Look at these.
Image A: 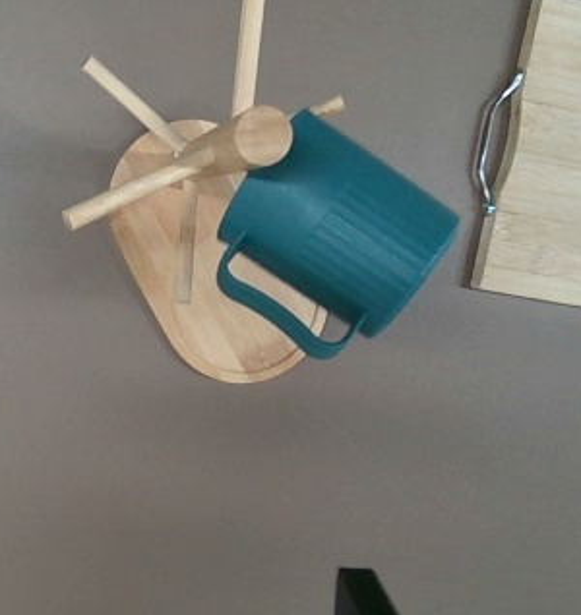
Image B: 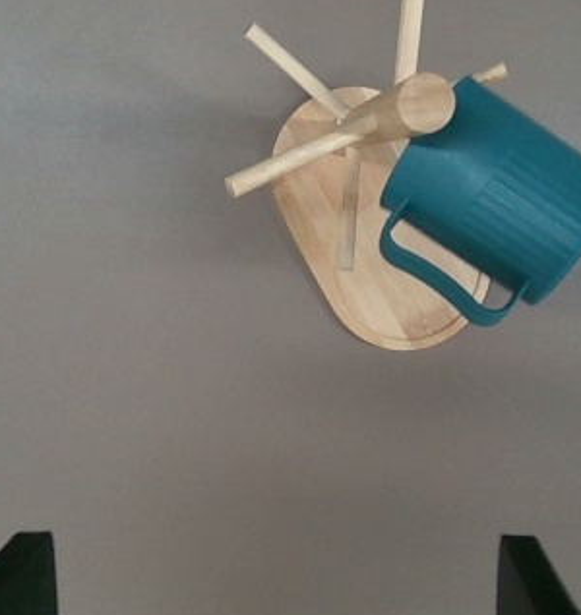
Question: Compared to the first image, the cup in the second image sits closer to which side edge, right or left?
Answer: Right

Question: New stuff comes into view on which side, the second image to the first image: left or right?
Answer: Right

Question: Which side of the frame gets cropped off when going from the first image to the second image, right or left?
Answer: Right

